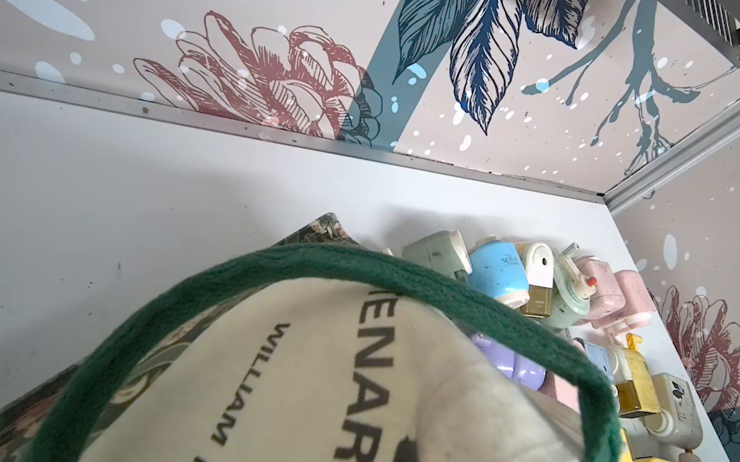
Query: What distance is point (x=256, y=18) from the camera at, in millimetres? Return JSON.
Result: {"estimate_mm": 392}
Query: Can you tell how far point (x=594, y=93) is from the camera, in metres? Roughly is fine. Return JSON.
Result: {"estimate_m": 0.56}
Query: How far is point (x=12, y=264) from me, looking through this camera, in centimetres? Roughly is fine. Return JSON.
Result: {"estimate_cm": 31}
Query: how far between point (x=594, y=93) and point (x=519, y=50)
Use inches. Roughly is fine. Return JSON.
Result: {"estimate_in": 7}
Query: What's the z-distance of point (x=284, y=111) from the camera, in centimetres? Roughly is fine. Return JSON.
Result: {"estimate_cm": 48}
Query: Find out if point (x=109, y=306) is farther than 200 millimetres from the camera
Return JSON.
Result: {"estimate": true}
